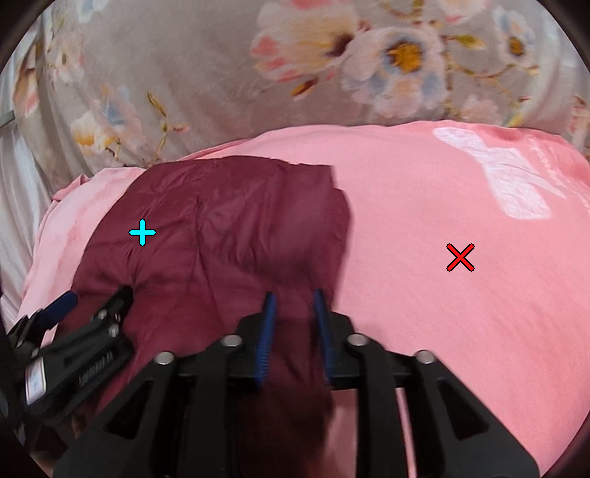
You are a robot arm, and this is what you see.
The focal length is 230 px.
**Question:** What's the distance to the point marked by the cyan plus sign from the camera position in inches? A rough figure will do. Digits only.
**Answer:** 5

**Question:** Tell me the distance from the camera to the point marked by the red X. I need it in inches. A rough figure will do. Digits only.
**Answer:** 6

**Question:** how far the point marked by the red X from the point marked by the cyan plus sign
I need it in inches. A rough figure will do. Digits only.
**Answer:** 10

